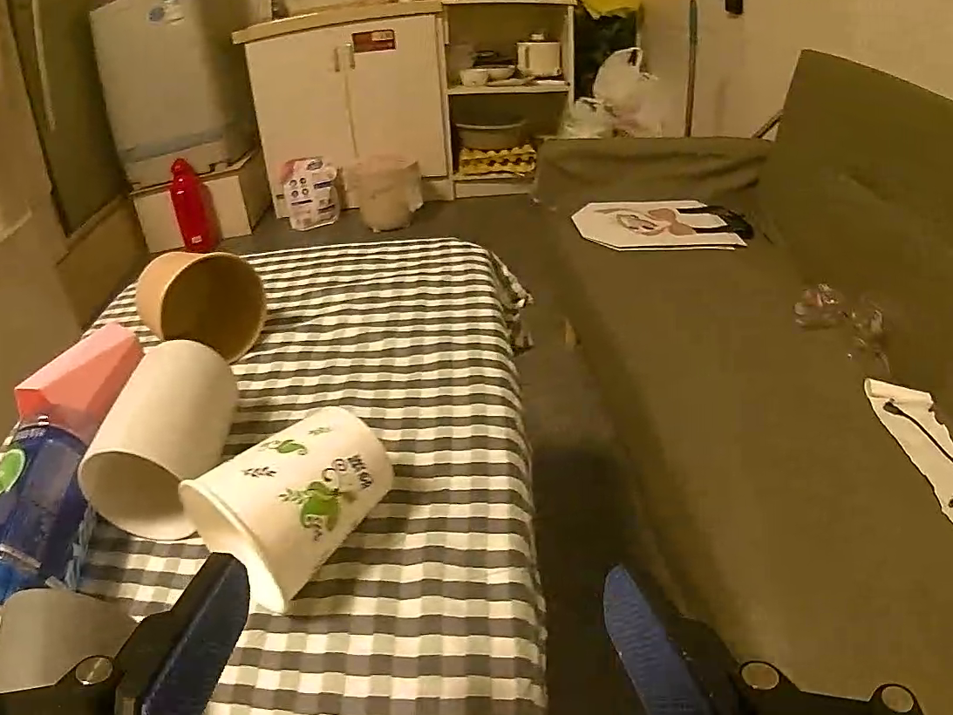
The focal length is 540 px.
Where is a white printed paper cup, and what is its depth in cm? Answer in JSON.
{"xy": [281, 507], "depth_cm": 20.5}
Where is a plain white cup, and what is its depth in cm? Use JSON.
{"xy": [165, 432], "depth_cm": 24.2}
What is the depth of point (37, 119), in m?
1.19
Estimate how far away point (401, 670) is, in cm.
20.5
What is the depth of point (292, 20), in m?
1.48
